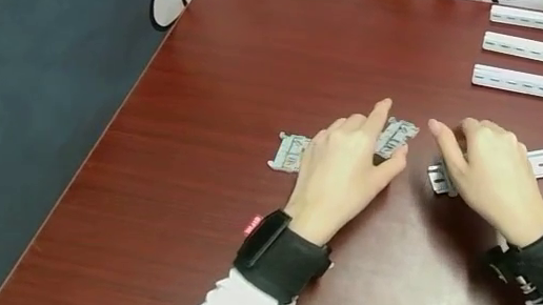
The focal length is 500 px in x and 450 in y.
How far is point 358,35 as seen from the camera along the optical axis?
0.66 m

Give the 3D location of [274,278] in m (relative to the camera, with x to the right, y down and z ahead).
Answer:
(0.004, 0.105, 0.402)

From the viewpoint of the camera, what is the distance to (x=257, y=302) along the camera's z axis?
1.328 ft

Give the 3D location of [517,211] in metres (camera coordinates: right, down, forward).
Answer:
(0.191, 0.054, 0.372)

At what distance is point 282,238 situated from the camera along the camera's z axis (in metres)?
0.40

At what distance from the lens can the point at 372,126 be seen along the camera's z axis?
1.457ft

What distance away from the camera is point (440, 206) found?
515 millimetres

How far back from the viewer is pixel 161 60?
2.192 feet

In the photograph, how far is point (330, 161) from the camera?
0.43 metres

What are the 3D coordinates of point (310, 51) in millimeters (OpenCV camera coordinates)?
(50, -147, 654)

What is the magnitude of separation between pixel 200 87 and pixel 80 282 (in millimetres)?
256

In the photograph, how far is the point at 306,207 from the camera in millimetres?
413

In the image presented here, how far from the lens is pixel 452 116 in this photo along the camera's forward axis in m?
0.57

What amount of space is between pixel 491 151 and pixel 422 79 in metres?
0.23
